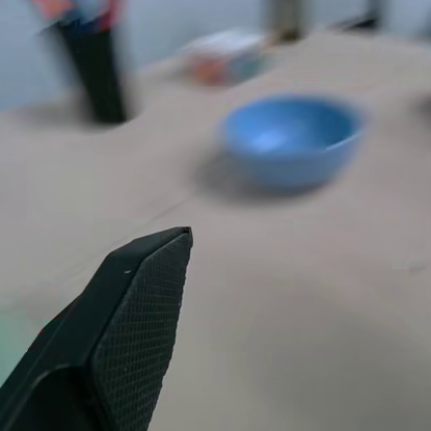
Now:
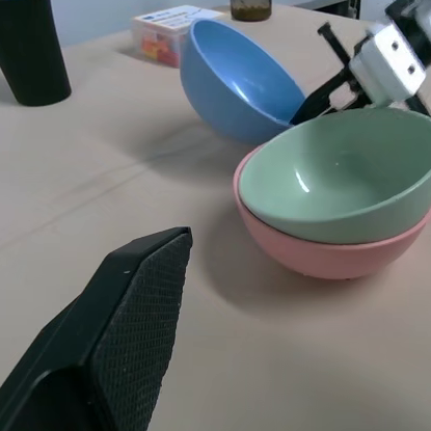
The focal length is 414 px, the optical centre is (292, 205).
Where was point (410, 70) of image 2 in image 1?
moved
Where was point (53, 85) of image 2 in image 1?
[120, 109]
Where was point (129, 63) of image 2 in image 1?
[181, 87]
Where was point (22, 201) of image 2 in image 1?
[108, 211]
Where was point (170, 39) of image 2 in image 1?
[220, 64]
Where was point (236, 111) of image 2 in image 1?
moved
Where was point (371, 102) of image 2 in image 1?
moved
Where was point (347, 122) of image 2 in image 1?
moved
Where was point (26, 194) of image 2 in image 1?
[110, 205]
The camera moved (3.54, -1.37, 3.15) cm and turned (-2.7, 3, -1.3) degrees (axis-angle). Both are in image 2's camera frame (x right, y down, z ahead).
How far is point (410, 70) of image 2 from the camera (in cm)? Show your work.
In image 1: it moved, so can't triangulate
Estimated depth: about 29.0 cm
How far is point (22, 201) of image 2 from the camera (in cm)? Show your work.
In image 1: (108, 211)
Lens distortion: too large to triangulate
Estimated depth: about 34.9 cm
